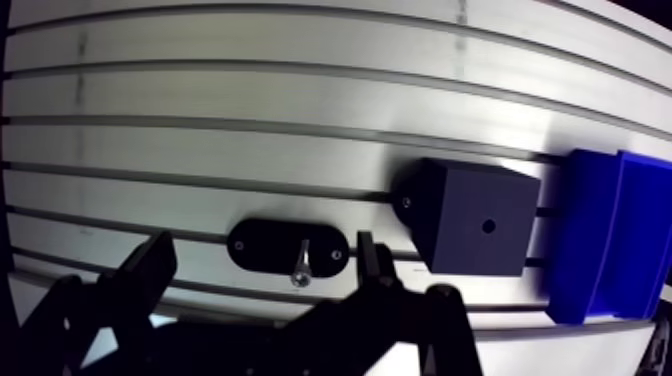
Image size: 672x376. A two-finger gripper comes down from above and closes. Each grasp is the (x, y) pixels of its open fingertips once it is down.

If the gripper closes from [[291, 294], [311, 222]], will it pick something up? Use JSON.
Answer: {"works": true}

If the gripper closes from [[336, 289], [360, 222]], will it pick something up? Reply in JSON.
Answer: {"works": false, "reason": "slips"}

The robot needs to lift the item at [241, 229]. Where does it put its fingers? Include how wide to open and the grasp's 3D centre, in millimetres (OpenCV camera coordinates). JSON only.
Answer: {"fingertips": [[283, 292], [298, 220]], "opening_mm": 63, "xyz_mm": [-33, 47, 302]}

